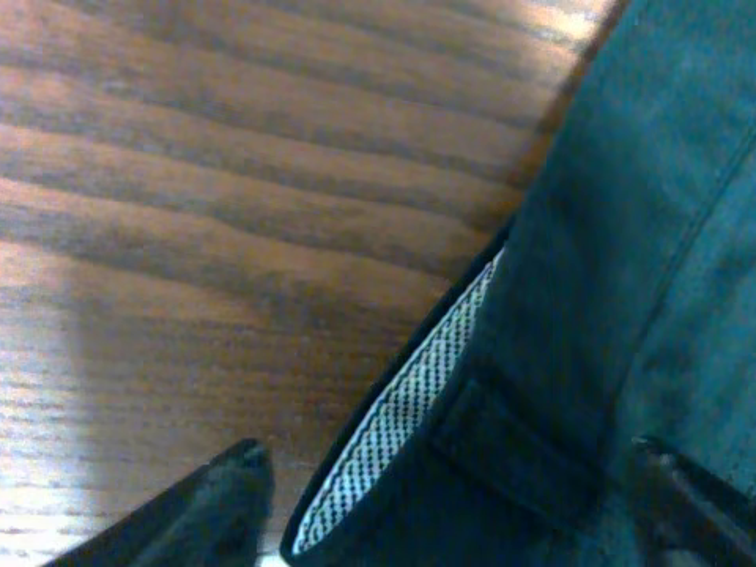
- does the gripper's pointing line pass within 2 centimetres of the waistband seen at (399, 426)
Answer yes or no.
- Yes
